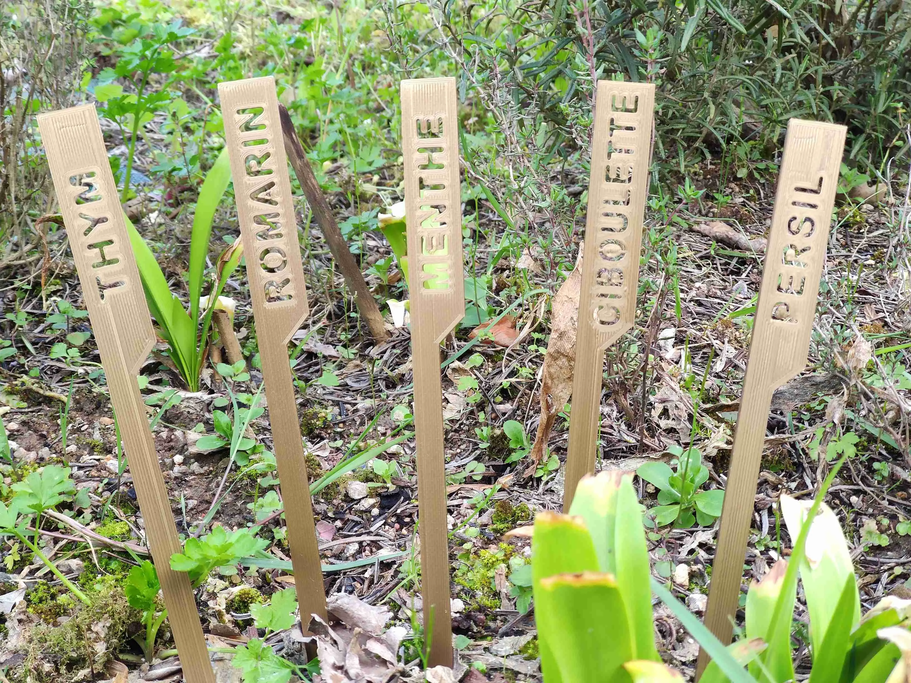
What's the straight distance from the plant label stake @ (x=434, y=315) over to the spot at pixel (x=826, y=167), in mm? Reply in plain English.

126 mm

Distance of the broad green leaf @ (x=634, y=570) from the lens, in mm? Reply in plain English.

I'd estimate 308 mm.

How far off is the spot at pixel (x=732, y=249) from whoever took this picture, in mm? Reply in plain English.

590 mm or so.

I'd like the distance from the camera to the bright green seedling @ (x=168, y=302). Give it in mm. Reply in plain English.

It's about 501 mm away.

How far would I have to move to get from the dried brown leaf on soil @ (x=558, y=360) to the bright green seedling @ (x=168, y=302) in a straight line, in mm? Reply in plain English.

They're about 191 mm apart.

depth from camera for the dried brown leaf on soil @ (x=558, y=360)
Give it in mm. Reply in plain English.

The dried brown leaf on soil @ (x=558, y=360) sits about 442 mm away.

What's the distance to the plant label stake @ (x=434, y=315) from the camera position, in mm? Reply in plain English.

Roughly 339 mm from the viewpoint.

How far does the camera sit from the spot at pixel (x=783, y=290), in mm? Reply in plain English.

The spot at pixel (x=783, y=290) sits about 318 mm away.

